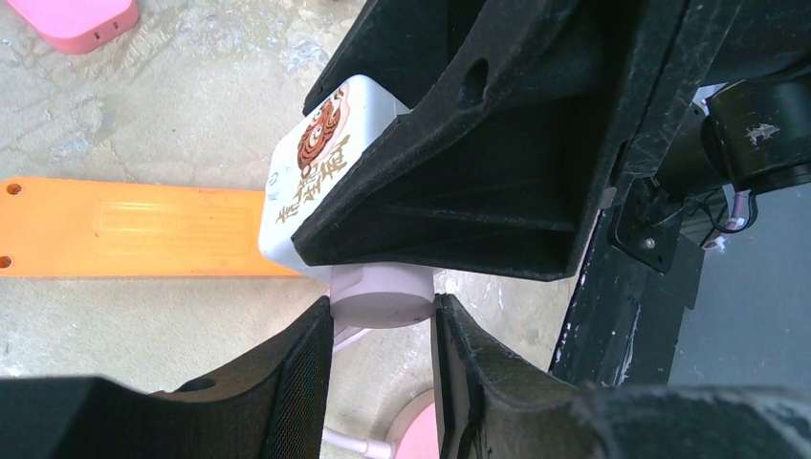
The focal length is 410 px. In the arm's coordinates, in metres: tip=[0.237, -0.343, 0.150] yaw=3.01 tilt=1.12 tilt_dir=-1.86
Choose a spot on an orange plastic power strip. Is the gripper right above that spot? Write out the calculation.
Orange plastic power strip: at (82, 229)
Spot straight below the gripper: (389, 300)
Offset right in the picture ~ -0.135 m
Offset up in the picture ~ 0.039 m
Picture right, in the arm's axes = (cos(yaw), sin(yaw)) = (cos(3.01), sin(3.01)) = (-0.991, 0.131)
Picture up, in the arm's axes = (-sin(yaw), cos(yaw)) = (-0.131, -0.991)
Move = offset right * picture right + offset up * picture up = -0.135 * (-0.991, 0.131) + 0.039 * (-0.131, -0.991) = (0.129, -0.056) m
New position = tip + move = (0.237, -0.343) + (0.129, -0.056) = (0.366, -0.399) m
Length of the move = sqrt(0.129**2 + (-0.056)**2) = 0.141 m
Lined up (within 0.02 m)? 0.141 >= 0.02, so no
